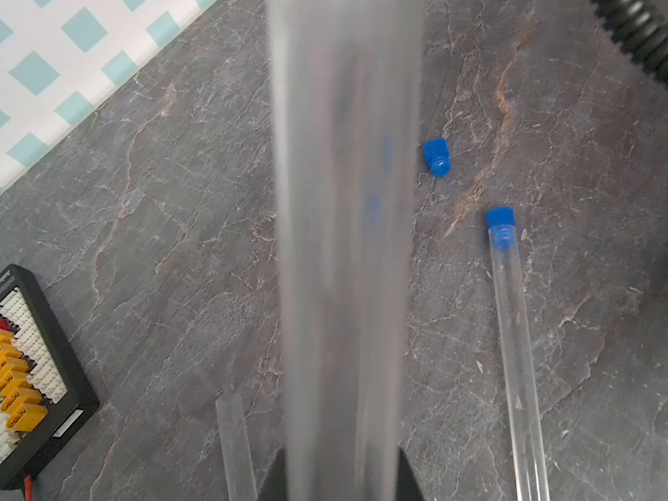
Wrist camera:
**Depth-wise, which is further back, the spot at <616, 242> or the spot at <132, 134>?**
The spot at <132, 134>

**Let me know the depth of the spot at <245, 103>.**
Approximately 377 millimeters

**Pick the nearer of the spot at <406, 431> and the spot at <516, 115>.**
The spot at <406, 431>

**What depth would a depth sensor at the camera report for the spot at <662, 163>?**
Approximately 256 millimeters

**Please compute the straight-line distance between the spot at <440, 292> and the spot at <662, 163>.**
Approximately 145 millimeters

